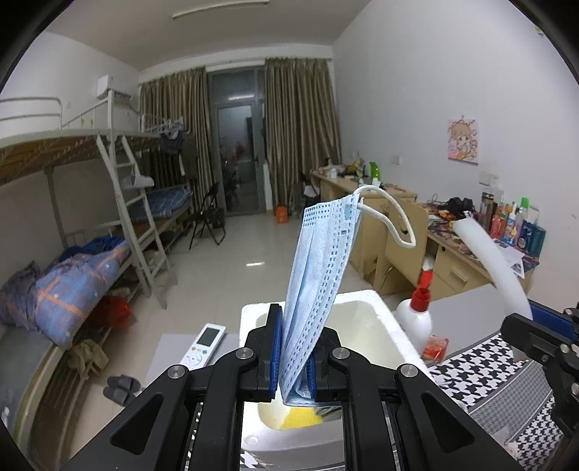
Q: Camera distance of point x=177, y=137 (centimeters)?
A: 220.1 centimeters
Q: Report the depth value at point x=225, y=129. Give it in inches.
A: 125.9 inches
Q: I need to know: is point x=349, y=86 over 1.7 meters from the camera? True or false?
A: true
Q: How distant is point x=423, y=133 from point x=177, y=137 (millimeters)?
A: 2642 millimeters
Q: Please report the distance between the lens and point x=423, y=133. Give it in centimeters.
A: 140.8 centimeters
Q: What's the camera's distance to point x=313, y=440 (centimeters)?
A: 11.8 centimeters
